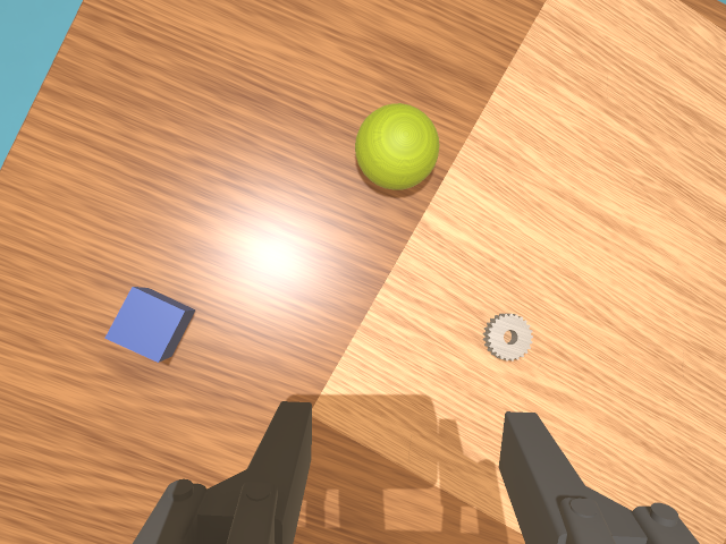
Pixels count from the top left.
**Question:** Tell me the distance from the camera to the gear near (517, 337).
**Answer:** 36.6 centimeters.

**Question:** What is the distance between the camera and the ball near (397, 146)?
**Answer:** 31.6 centimeters.

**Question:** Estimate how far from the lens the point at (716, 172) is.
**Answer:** 40.6 centimeters.

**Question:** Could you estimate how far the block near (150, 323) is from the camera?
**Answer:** 31.1 centimeters.

